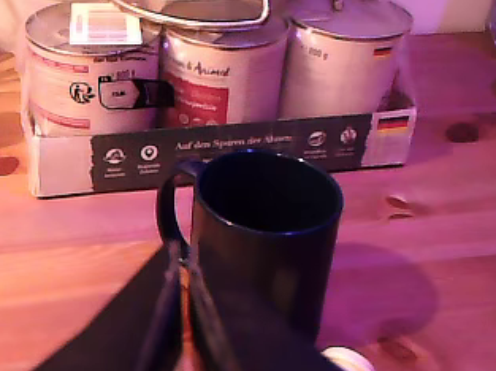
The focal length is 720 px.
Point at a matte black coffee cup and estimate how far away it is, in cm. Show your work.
Pixel: (267, 213)
Opposite edges: (177, 164), (330, 263)
Size in pixels = √((330 − 177)² + (263 − 164)²) = 182 px
Actual size ≈ 10.7 cm
Depth = focal length × actual size ÷ size in pixels = 720 × 10.7 ÷ 182 = 42.3 cm
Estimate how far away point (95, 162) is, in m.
0.53
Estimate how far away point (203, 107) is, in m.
0.53
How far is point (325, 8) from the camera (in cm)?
57.0
